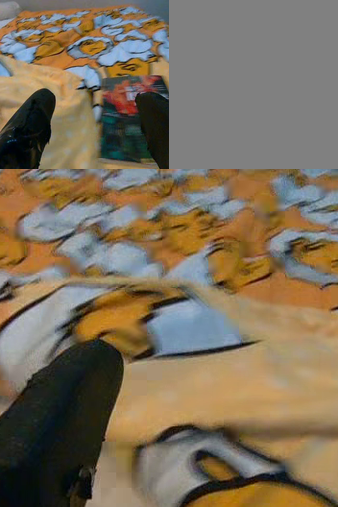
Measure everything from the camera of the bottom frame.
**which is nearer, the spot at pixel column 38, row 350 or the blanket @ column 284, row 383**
The blanket @ column 284, row 383 is closest.

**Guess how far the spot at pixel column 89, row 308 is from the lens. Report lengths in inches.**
It's about 11.6 in away.

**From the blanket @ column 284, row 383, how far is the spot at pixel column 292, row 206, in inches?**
Straight line: 23.9 in.

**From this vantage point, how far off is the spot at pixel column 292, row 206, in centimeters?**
I'd say 74.0 cm.

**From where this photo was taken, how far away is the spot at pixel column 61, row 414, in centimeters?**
7.0 cm or so.

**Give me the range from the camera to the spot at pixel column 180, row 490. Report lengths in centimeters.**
The depth is 21.0 cm.

